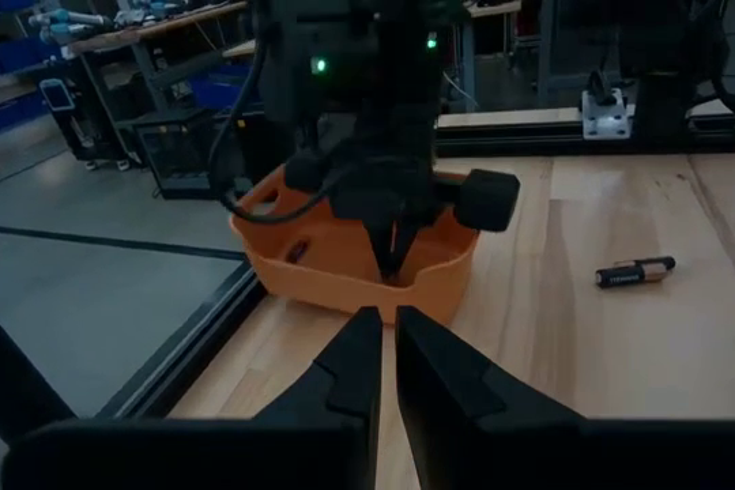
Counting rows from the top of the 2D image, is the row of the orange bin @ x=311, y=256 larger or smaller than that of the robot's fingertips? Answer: smaller
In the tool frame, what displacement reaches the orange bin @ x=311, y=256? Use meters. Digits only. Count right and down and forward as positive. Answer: (-0.045, 0.107, 0.328)
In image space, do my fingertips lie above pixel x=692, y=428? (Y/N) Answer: Y
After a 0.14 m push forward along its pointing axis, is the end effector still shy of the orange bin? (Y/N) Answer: Y
